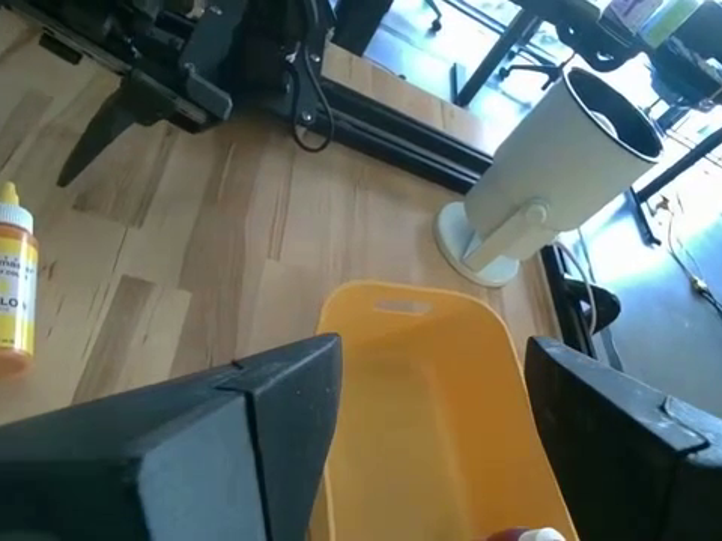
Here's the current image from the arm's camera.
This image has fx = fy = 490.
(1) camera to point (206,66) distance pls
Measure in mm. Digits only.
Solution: 441
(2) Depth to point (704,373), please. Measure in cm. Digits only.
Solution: 221.7
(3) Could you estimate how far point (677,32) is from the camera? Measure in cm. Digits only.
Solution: 200.2
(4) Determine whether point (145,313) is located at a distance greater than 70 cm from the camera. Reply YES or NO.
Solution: NO
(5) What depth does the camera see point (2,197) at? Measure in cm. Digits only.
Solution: 29.5
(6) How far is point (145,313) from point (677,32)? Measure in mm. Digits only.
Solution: 2501
